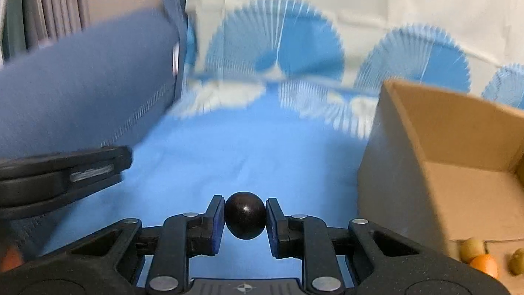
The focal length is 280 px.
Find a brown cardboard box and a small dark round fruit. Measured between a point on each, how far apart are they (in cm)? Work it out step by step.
Brown cardboard box: at (452, 168), depth: about 29.4 cm
Small dark round fruit: at (245, 213), depth: about 12.9 cm
Gap across the image: about 28.0 cm
Depth gap = 29.4 - 12.9 = 16.5 cm
Distance = sqrt(gap across the image^2 + depth gap^2) = sqrt(28.0^2 + 16.5^2) = 32.5 cm
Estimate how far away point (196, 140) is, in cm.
39.5
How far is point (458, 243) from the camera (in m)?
0.201
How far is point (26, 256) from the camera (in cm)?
19.3
